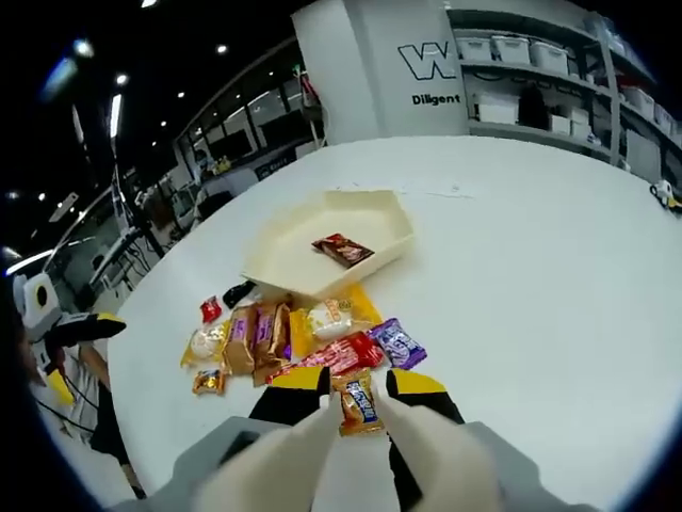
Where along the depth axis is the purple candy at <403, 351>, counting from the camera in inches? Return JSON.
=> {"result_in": 5.9}
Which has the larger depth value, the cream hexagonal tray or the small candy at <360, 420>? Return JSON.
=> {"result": "cream hexagonal tray"}
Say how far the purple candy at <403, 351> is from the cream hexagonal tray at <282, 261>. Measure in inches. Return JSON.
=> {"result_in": 7.6}
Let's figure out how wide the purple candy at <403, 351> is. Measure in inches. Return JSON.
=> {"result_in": 0.8}
